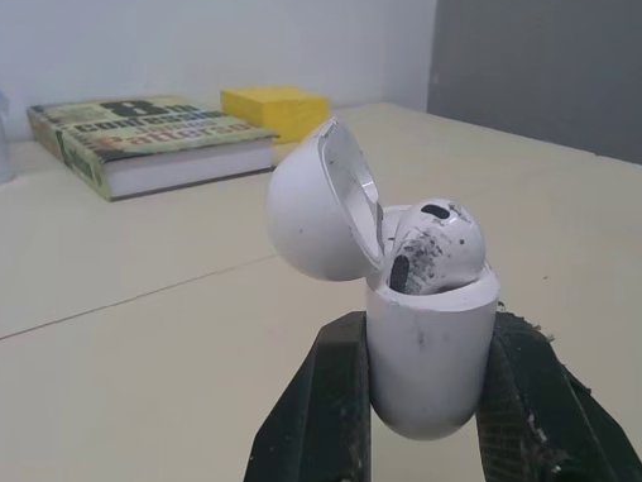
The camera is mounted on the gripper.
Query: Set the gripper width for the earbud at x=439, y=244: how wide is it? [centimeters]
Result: Roughly 1.4 cm
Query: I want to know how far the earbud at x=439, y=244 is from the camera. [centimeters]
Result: Roughly 7.1 cm
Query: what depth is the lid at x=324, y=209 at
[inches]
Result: Roughly 2.6 in
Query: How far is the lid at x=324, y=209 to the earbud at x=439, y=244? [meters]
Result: Roughly 0.017 m
